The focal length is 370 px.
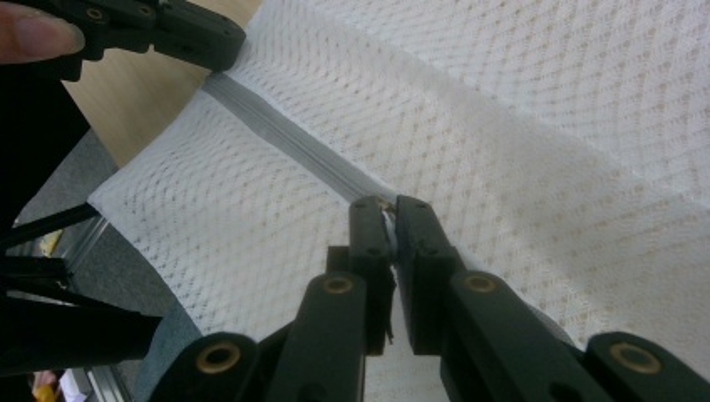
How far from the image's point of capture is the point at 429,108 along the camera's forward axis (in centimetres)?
15.3

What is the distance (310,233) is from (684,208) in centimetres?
13.2

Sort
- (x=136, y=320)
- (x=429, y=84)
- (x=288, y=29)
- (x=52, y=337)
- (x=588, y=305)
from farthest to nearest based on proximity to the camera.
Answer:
(x=136, y=320), (x=52, y=337), (x=288, y=29), (x=429, y=84), (x=588, y=305)

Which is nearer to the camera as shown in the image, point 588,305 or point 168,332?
point 588,305

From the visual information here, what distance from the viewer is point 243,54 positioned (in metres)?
0.201

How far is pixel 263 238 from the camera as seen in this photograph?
169 millimetres

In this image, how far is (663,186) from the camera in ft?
0.376

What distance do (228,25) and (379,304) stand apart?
0.569 ft

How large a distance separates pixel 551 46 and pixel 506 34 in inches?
0.71

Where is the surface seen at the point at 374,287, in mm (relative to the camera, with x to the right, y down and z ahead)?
(4, 18, 77)

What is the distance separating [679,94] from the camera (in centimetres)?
11.7

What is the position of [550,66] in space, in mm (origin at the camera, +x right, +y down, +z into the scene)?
(73, -51, 136)

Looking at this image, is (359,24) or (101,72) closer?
(359,24)

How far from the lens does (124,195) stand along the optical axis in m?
0.185

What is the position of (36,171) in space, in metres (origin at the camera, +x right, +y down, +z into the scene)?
(-0.937, -0.086, 1.063)

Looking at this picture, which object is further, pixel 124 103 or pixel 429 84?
pixel 124 103

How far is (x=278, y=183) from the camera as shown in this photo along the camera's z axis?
172 mm

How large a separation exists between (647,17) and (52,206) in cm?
161.8

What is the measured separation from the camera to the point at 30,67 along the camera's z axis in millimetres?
149

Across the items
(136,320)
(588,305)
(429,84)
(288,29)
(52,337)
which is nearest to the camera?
(588,305)

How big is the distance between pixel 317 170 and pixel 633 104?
12.1 centimetres

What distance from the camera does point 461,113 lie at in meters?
0.147

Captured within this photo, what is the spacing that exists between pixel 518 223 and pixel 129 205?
0.594ft
